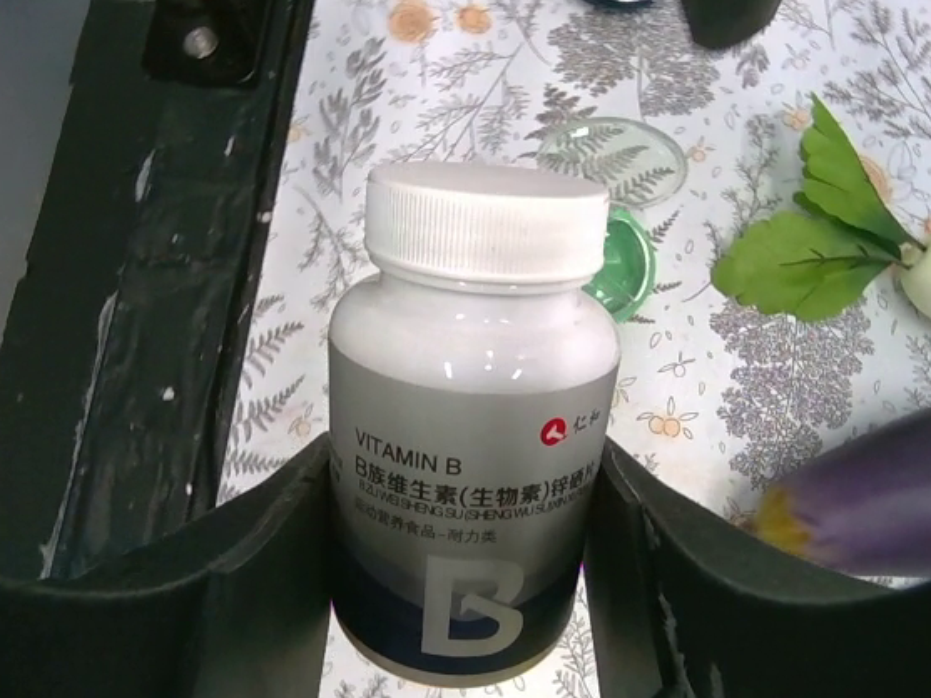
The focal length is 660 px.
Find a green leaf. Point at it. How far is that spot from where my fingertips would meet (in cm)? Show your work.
Where the fingertips would meet: at (464, 445), depth ≈ 14.9 cm
Green leaf: at (801, 266), depth ≈ 35.7 cm
Forward = object depth - fingertip depth = 35.7 - 14.9 = 20.8 cm
Right of the fingertips ≈ 18.3 cm
Down from the fingertips ≈ -7.1 cm
Total distance = √(forward² + right² + down²) = √(20.8² + 18.3² + (-7.1)²) = 28.6 cm
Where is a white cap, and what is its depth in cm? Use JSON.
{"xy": [467, 221], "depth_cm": 9.1}
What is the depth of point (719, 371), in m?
0.35
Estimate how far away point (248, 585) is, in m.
0.08
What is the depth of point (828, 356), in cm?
35.6
